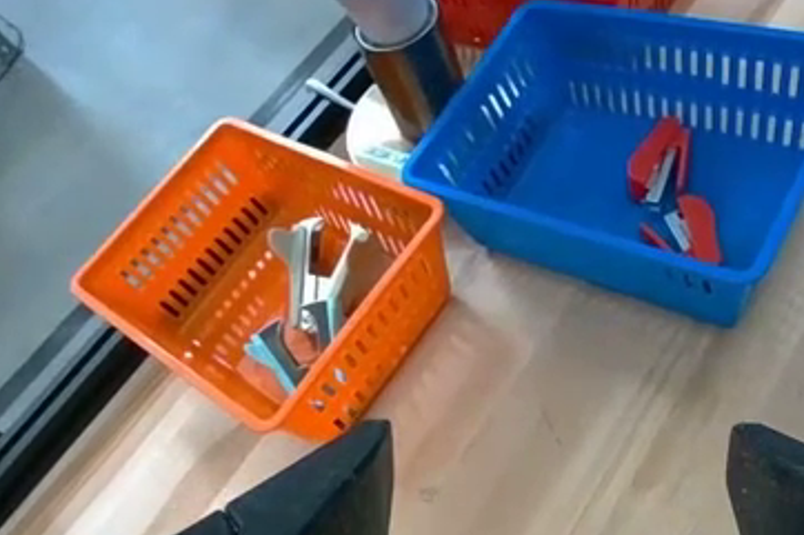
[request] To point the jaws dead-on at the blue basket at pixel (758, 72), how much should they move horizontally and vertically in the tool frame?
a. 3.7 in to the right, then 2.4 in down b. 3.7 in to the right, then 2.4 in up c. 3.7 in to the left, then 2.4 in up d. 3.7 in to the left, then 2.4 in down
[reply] b. 3.7 in to the right, then 2.4 in up
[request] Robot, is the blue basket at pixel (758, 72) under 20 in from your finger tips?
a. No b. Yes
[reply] b. Yes
